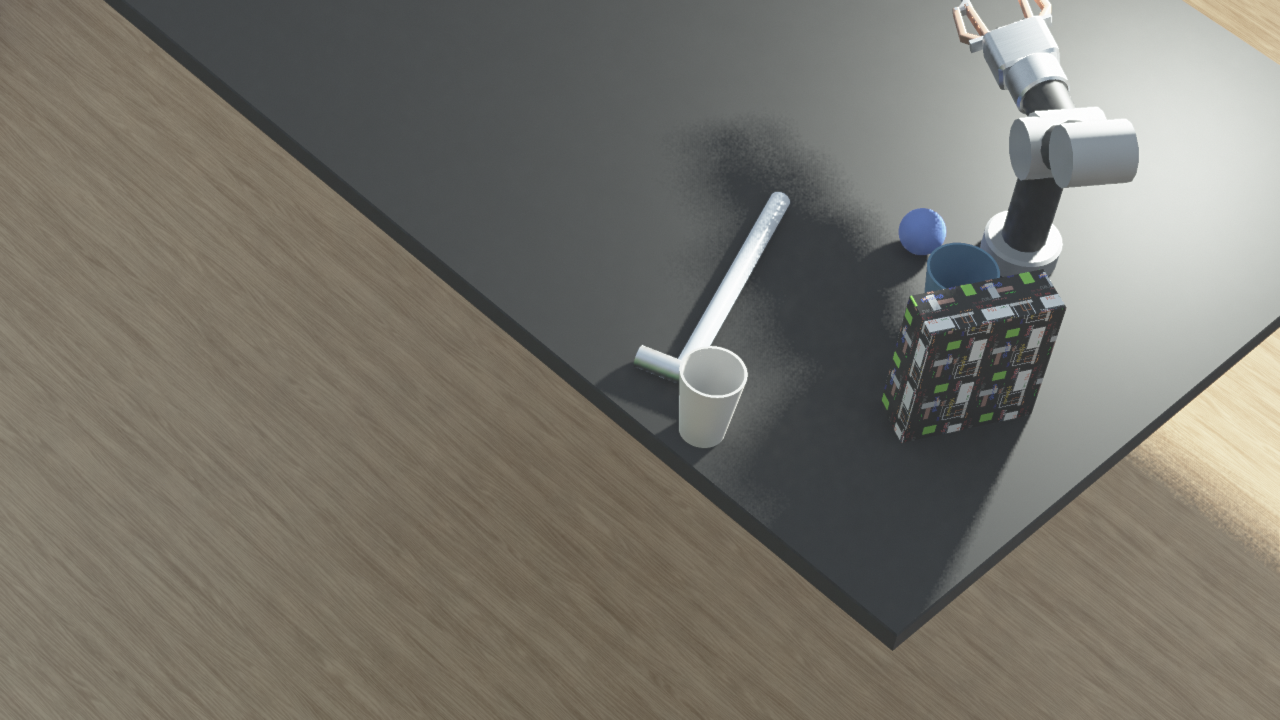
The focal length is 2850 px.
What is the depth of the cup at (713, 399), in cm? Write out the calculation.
Actual span ≈ 11.3 cm
Edges: (713, 346), (713, 446)
Apparent span = 446 - 346 = 100 px
Depth = focal length · actual span / apparent span = 2850 · 11.3 / 100 = 322.1 cm
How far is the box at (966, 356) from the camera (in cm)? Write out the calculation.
Actual span ≈ 19.0 cm
Edges: (889, 372), (1056, 338)
Apparent span = √((1056 - 889)² + (372 - 338)²) = 170 px
Depth = focal length · actual span / apparent span = 2850 · 19.0 / 170 = 318.5 cm
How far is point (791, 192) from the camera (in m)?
3.486
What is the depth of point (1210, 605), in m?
4.277
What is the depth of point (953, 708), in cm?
409.9
